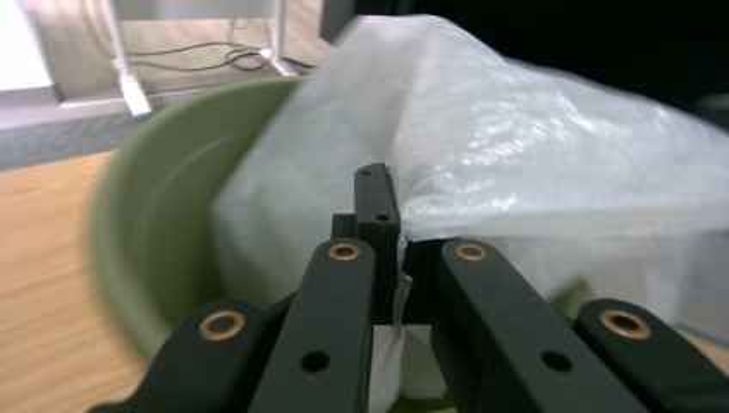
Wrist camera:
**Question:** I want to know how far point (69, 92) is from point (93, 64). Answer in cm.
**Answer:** 25.3 cm

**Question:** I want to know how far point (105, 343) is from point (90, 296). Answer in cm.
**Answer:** 4.9 cm

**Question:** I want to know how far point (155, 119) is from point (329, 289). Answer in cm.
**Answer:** 16.2 cm

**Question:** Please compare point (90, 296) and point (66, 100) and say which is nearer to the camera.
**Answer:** Point (90, 296)

